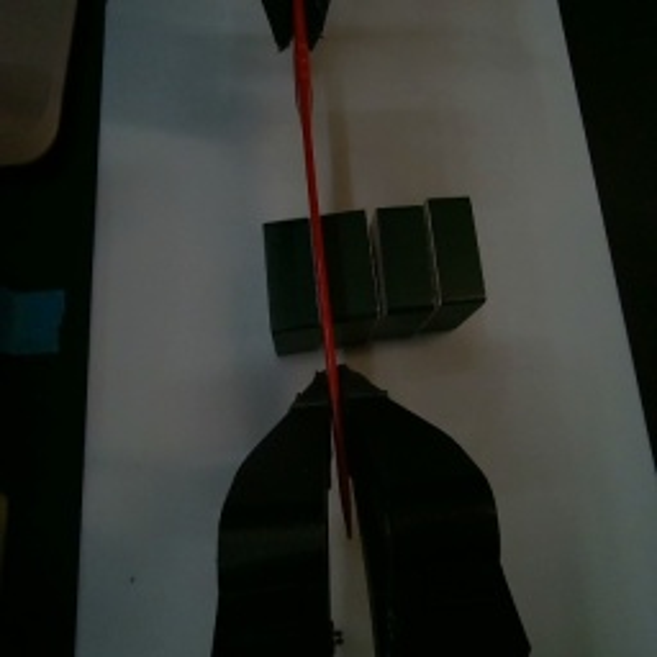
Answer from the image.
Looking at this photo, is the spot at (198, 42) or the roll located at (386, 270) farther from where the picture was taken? spot at (198, 42)
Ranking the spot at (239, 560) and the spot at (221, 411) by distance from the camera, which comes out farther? spot at (221, 411)
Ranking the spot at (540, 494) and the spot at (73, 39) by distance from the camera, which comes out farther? spot at (73, 39)
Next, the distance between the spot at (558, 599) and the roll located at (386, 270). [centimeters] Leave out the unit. 12.2
